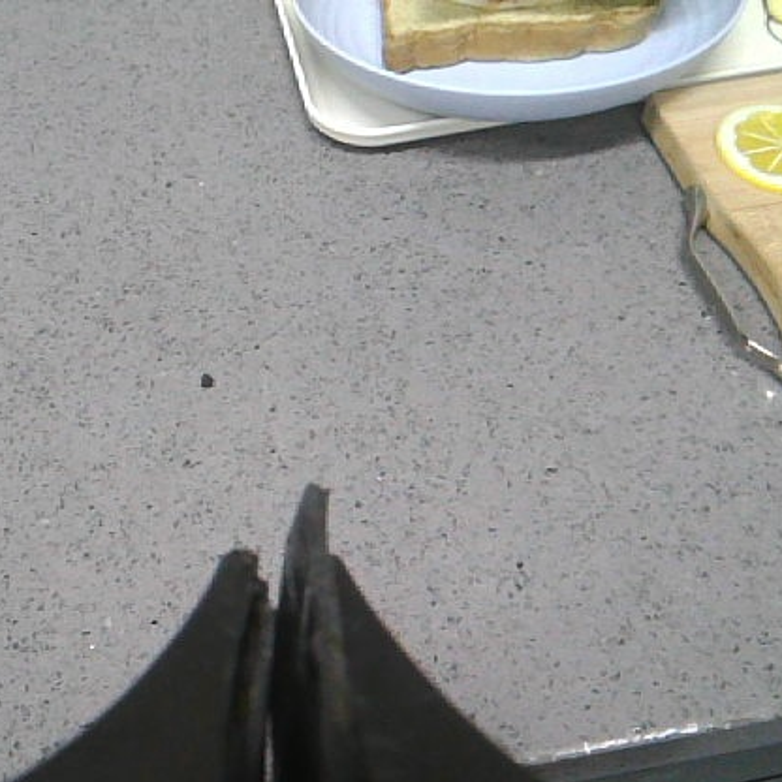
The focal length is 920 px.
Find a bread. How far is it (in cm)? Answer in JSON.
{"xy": [425, 32], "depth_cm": 45.1}
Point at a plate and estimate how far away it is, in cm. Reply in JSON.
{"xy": [500, 93], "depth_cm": 41.0}
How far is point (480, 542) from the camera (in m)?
0.329
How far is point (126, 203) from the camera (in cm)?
44.6
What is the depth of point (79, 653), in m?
0.315
